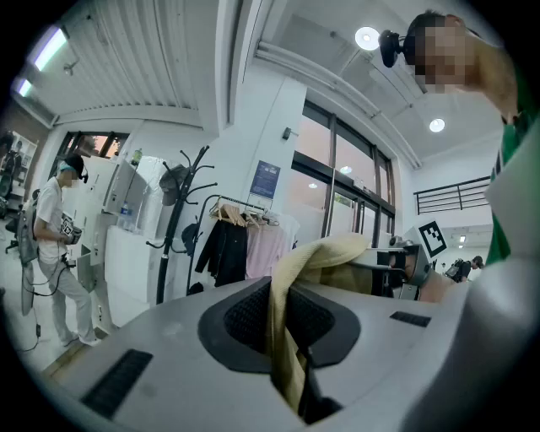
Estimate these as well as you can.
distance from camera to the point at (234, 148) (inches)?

58.4 in

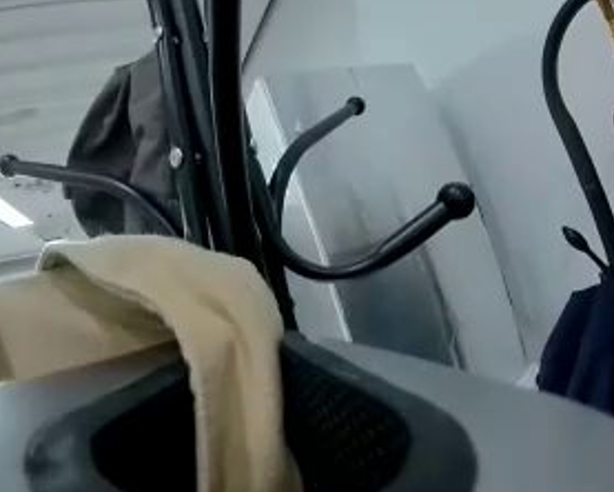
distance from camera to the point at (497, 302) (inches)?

24.5 in

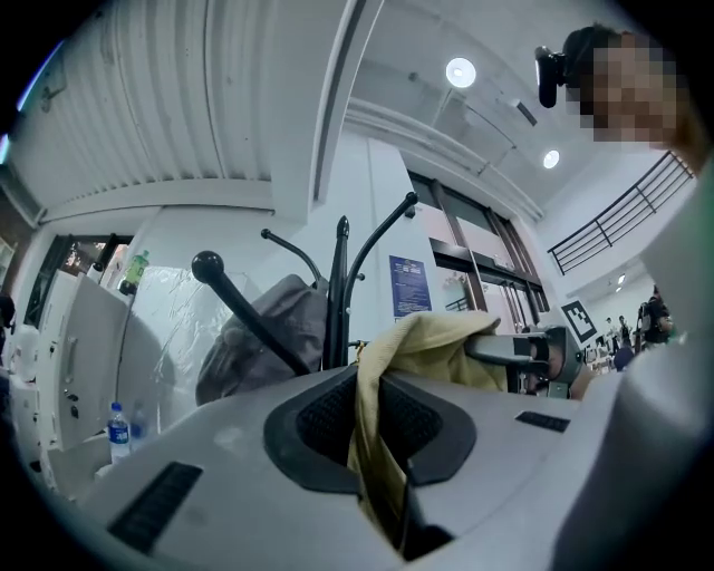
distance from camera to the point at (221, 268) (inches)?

3.6 in

